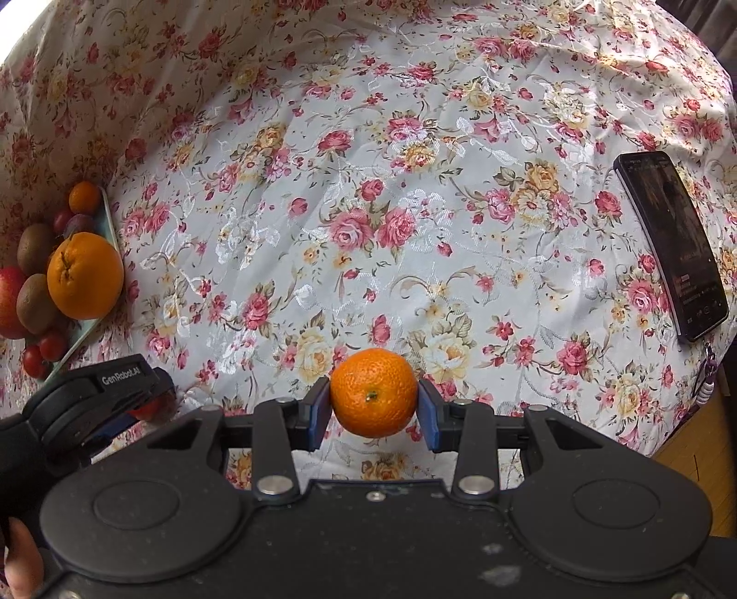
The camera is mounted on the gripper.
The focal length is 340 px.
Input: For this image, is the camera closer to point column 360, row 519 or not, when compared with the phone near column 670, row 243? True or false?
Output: True.
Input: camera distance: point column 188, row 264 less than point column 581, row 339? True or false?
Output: False.
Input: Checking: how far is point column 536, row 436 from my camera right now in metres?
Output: 0.073 meters.
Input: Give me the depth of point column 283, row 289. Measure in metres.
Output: 0.215 meters.
